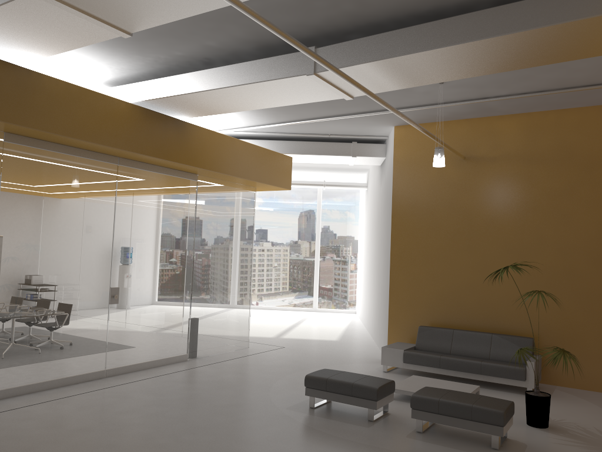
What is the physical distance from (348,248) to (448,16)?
12917mm

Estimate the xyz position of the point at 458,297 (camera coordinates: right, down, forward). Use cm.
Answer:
(280, 127, 928)

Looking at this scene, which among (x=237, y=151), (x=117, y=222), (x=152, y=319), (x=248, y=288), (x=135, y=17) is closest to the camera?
(x=135, y=17)

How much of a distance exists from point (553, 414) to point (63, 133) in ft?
23.7

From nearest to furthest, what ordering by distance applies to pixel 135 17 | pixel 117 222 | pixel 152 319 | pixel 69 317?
pixel 135 17, pixel 69 317, pixel 117 222, pixel 152 319

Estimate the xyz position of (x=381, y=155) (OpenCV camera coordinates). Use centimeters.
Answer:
(174, -154, 1130)

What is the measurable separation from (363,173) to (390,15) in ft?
34.6

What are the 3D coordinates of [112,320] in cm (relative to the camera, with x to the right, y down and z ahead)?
(-282, 141, 781)

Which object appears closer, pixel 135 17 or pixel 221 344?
pixel 135 17

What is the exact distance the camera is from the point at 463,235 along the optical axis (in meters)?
9.31

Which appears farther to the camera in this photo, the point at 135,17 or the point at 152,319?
the point at 152,319

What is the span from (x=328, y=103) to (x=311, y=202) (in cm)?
947

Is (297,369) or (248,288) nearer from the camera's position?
(297,369)

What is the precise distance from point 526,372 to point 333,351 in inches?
156

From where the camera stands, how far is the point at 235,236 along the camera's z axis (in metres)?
10.2

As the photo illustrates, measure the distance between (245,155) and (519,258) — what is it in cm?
514

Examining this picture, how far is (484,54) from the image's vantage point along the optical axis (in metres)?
5.37

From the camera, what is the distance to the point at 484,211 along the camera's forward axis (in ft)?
30.0

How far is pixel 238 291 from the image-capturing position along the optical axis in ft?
33.9

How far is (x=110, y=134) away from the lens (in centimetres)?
715

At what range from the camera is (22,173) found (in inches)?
261

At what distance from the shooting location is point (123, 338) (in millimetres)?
7979

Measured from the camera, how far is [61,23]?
5.17 metres
